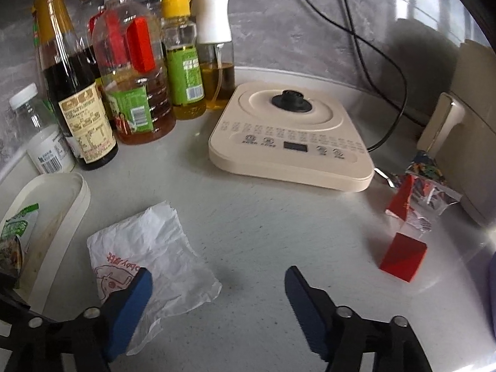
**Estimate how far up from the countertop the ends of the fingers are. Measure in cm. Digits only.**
1.8

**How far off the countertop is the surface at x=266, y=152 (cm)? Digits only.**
2.7

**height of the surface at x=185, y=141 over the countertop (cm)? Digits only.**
0.0

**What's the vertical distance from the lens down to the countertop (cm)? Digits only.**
14.3

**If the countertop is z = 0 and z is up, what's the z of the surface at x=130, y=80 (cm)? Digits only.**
8.7

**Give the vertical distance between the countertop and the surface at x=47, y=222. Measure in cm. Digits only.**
1.9

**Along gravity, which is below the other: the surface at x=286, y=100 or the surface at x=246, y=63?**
surface at x=286, y=100

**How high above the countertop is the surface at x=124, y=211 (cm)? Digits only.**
0.0

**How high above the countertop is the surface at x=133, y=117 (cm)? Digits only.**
4.2

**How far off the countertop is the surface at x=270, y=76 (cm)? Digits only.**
4.2

